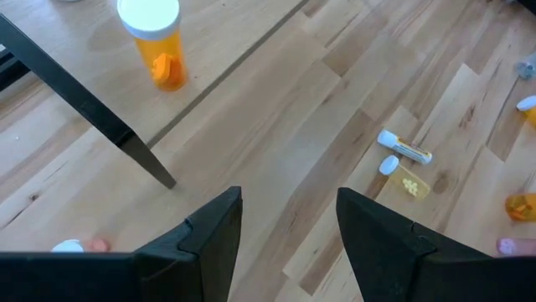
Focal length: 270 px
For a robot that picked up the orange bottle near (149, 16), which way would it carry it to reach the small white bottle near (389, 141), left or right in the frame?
Right

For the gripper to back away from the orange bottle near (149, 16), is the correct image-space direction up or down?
Down

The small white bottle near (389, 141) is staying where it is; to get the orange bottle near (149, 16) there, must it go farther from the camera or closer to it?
Farther

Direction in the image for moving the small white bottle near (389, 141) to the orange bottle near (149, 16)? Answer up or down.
Up

